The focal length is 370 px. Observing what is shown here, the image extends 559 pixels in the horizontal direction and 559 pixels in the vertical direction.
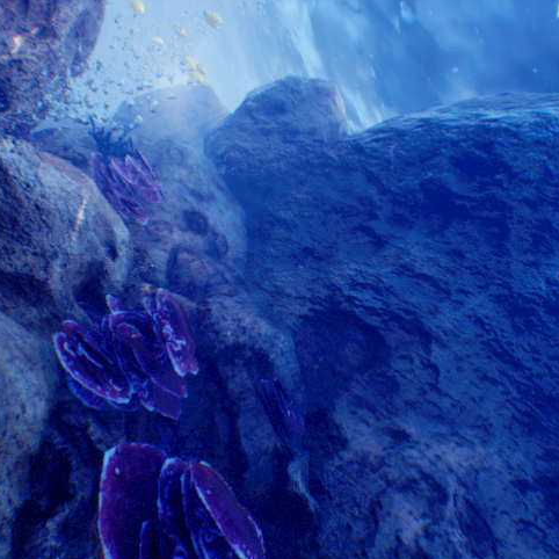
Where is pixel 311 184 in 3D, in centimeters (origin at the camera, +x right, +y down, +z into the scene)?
(66, -191, 731)

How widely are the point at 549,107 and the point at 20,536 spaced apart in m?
8.43

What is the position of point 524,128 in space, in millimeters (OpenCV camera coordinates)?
(3959, -2442, 5541)

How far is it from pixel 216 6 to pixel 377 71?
22285 mm

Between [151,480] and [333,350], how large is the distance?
9.20ft

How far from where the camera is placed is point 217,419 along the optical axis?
4.90 meters

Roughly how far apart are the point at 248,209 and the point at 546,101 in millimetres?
5992

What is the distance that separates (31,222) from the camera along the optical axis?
358cm

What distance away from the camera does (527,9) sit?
771cm

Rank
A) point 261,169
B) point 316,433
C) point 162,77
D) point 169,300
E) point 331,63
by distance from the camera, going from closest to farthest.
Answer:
point 169,300
point 316,433
point 261,169
point 331,63
point 162,77

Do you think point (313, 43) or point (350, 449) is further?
point (313, 43)

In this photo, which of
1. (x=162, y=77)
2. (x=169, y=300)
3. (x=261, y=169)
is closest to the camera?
(x=169, y=300)

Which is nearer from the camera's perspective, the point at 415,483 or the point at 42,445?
the point at 42,445

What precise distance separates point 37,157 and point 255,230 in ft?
14.4

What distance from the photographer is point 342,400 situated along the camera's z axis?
5.03 m

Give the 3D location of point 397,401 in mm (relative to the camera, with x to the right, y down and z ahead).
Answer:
(1564, 1598, 4866)

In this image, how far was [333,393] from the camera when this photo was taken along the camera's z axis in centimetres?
511

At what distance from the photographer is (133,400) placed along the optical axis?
171 inches

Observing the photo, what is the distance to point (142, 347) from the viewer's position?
3.83 meters

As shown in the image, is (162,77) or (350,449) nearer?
(350,449)

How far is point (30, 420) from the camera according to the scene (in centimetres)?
289

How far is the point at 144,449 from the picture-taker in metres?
3.49

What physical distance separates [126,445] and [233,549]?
1188 millimetres
